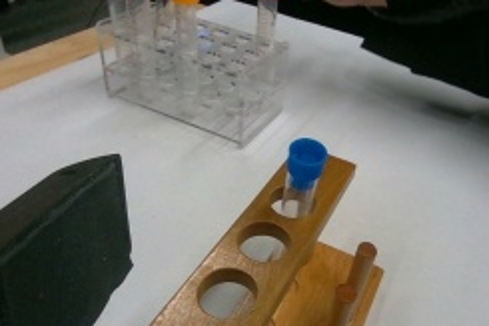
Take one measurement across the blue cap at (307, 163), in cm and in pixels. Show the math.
Real span ≈ 2.1 cm
Endpoints: (307, 139), (307, 189)
Span in pixels = 189 - 139 = 50 px
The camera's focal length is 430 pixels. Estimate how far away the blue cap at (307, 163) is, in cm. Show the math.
Distance = focal length · real span / span in pixels = 430 · 2.1 / 50 = 18.1 cm
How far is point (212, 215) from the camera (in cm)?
31.4
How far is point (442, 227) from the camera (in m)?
0.33
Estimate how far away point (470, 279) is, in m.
0.29
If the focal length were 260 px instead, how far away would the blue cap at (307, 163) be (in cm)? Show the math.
Distance = focal length · real span / span in pixels = 260 · 2.1 / 50 = 10.9 cm
